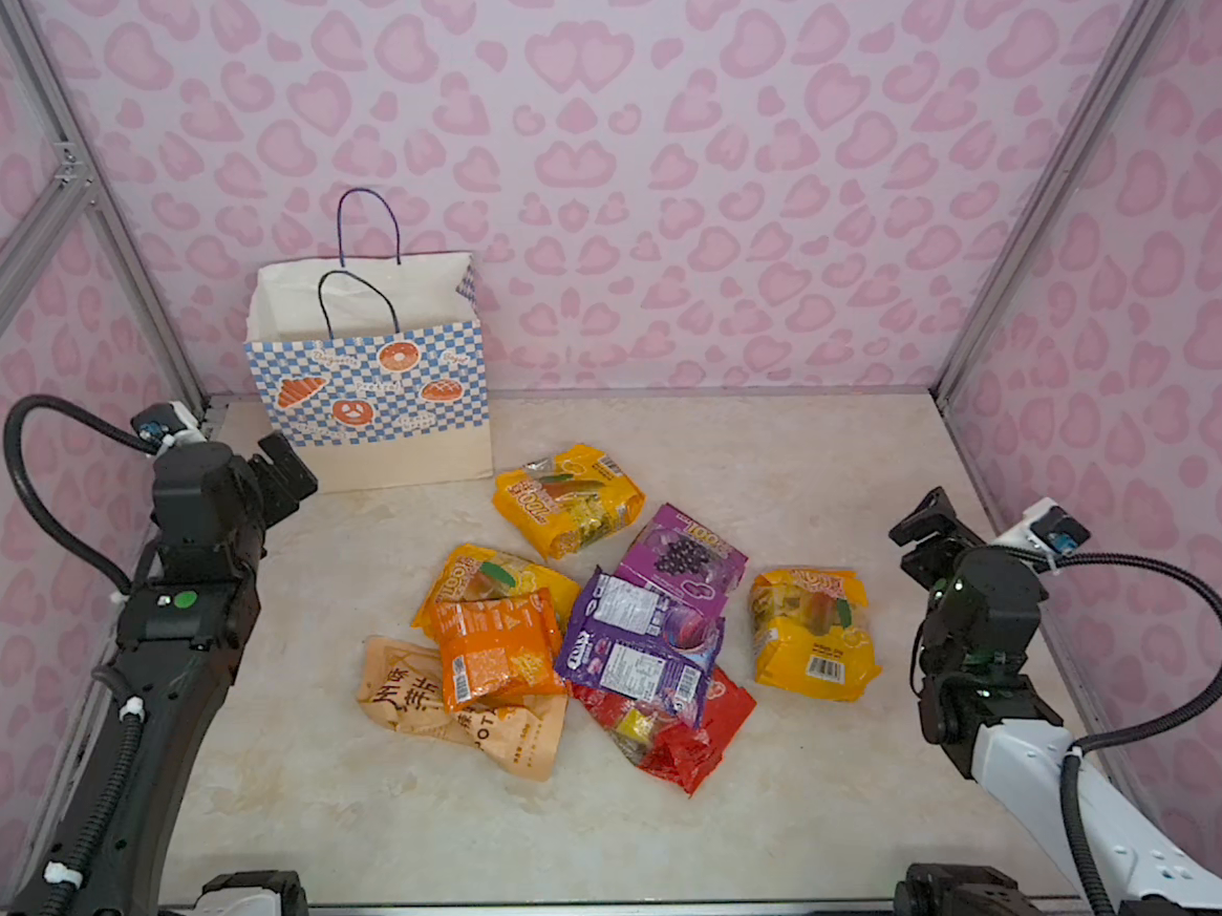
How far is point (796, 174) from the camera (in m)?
0.991
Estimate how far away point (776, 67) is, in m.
0.897
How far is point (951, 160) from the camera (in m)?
0.983
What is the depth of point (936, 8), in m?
0.851
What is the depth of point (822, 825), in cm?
83.4
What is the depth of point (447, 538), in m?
1.064
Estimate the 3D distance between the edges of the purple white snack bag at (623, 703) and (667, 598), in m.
0.129
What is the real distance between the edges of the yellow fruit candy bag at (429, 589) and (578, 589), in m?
0.183
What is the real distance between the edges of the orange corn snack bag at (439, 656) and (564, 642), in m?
0.143
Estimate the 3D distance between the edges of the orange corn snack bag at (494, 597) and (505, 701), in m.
0.113
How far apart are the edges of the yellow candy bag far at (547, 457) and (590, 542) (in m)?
0.144
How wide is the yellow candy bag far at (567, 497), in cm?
17.1
